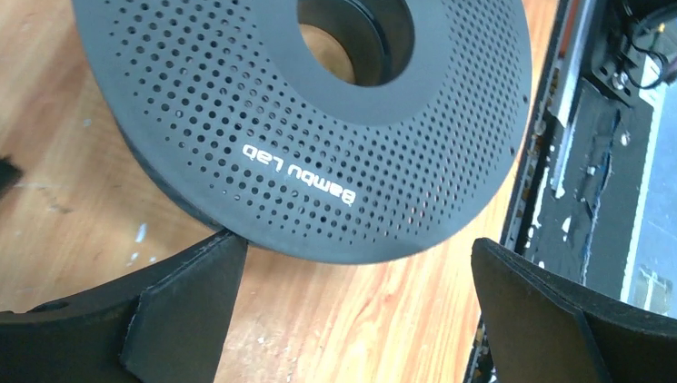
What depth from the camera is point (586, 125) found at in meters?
0.320

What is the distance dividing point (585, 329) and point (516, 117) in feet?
0.473

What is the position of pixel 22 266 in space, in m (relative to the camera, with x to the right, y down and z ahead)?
(-0.130, 0.031, 0.167)

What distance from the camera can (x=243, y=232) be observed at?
5.40 inches

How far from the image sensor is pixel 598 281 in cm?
30.9

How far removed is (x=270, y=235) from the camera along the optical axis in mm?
141

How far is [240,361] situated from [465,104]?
0.550ft

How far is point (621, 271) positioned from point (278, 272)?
11.72 inches

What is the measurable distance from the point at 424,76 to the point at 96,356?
0.155 meters

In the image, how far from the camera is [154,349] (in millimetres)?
88

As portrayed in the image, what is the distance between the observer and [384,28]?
19.3 cm

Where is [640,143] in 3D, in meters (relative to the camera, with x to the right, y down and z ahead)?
(0.280, -0.044, 0.346)

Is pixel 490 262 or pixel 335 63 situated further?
pixel 335 63

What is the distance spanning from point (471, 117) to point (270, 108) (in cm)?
9.5

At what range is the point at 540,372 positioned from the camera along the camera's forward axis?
0.291 feet

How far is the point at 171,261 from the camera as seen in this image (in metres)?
0.109

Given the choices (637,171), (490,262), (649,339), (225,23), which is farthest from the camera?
(637,171)

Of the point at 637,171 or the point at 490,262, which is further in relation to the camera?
the point at 637,171

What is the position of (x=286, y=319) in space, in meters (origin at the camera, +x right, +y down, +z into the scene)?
(-0.027, 0.068, 0.209)

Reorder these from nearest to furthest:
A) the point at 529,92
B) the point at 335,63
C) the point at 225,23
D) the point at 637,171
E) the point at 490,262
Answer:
the point at 490,262 → the point at 225,23 → the point at 529,92 → the point at 335,63 → the point at 637,171

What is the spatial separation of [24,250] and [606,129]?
1.333ft

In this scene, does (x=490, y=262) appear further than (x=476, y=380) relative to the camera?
No

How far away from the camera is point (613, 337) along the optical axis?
2.48 inches
